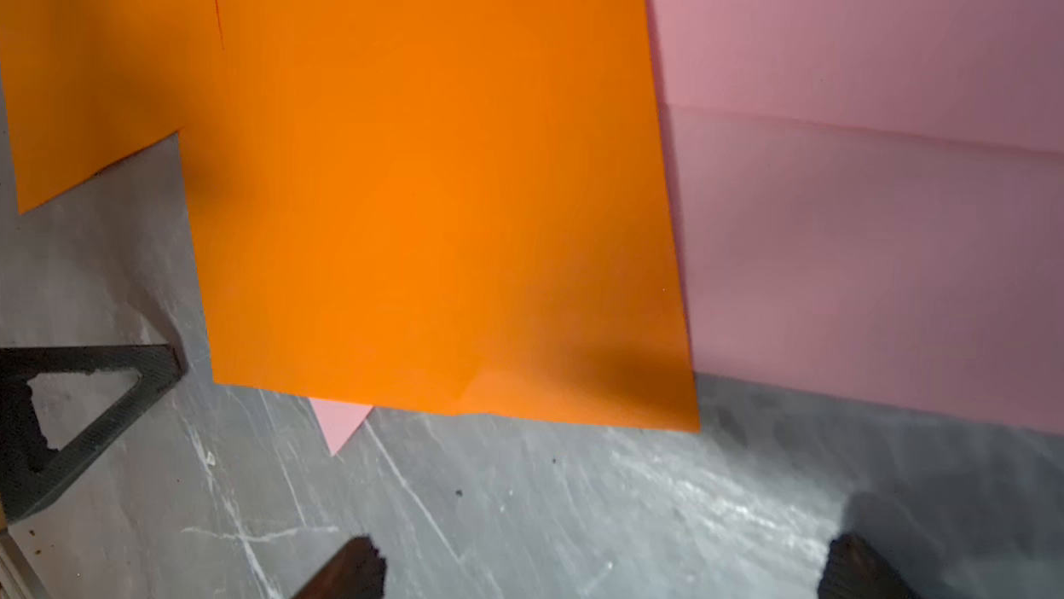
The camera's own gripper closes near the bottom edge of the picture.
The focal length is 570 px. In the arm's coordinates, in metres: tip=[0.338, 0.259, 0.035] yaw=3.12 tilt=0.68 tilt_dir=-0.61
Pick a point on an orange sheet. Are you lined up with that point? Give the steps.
Orange sheet: pixel (425, 179)
Going straight down, the gripper lands at: (678, 498)
Error right in the image ≈ -0.073 m
Error up in the image ≈ 0.059 m
Image right, in the arm's axes = (cos(yaw), sin(yaw)) = (cos(3.12), sin(3.12)) = (-1.000, 0.022)
Image up, in the arm's axes = (-sin(yaw), cos(yaw)) = (-0.022, -1.000)
Move = error right × image right + error up × image up = -0.073 × (-1.000, 0.022) + 0.059 × (-0.022, -1.000) = (0.072, -0.061) m
Goal = tip + move = (0.338, 0.259) + (0.072, -0.061) = (0.410, 0.198) m
Distance to move = √(0.072² + (-0.061)²) = 0.094 m
Lined up (within 0.02 m)? 0.094 ≥ 0.02, so no
